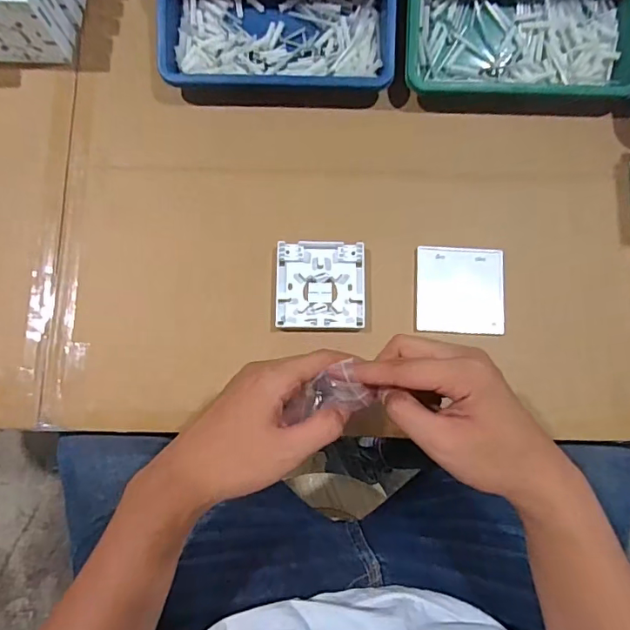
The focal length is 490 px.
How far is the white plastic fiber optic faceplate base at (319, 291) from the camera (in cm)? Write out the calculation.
Opposite edges: (275, 286), (365, 286)
Physical size: about 9.1 cm
Size in the image = 365 - 275 = 90 px
Distance = focal length * physical size / size in the image = 490 * 9.1 / 90 = 49.5 cm
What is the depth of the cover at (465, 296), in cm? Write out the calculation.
Opposite edges: (415, 290), (504, 290)
Physical size: about 8.9 cm
Size in the image = 504 - 415 = 89 px
Distance = focal length * physical size / size in the image = 490 * 8.9 / 89 = 49.0 cm
